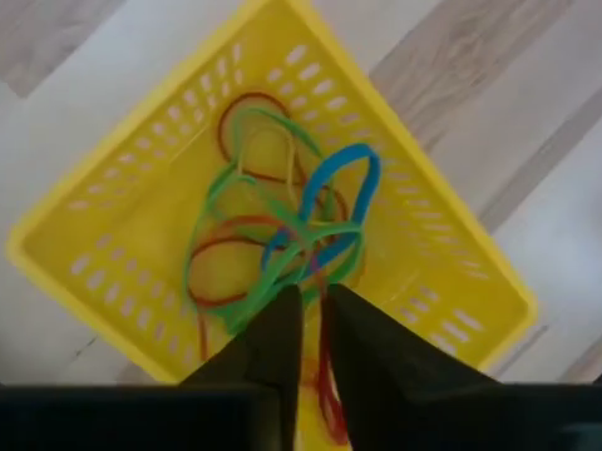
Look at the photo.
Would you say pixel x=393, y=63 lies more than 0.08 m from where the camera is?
Yep
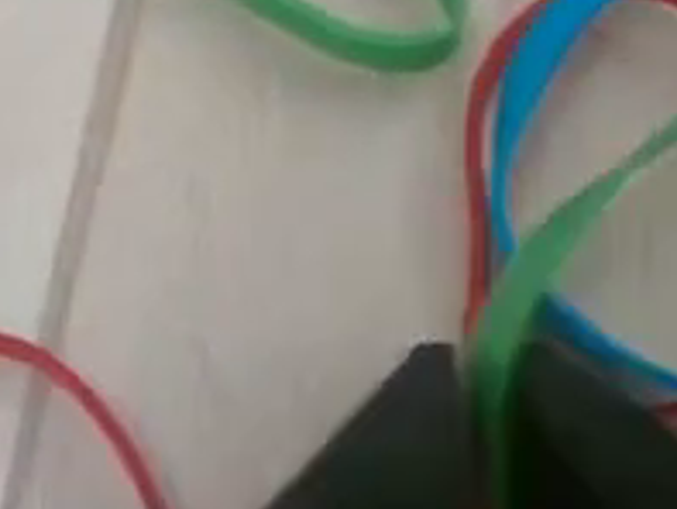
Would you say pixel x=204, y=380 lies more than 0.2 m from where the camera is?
Nope
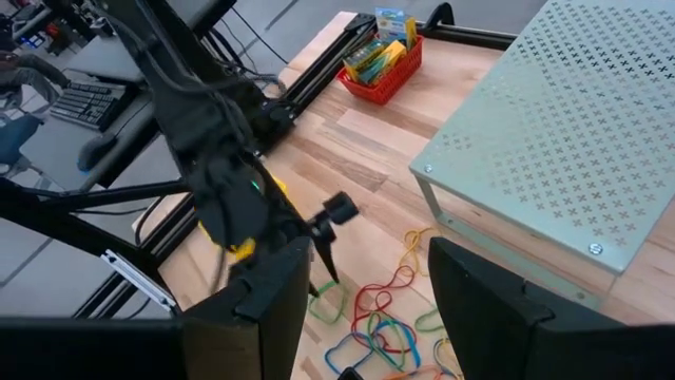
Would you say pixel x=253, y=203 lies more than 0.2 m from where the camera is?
Yep
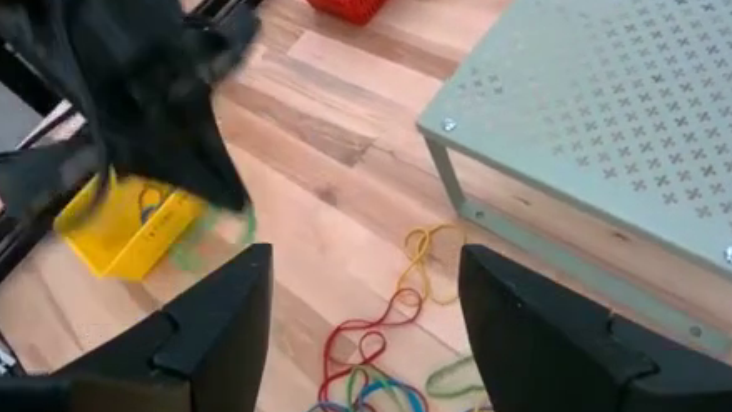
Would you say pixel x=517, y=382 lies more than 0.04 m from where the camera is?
Yep
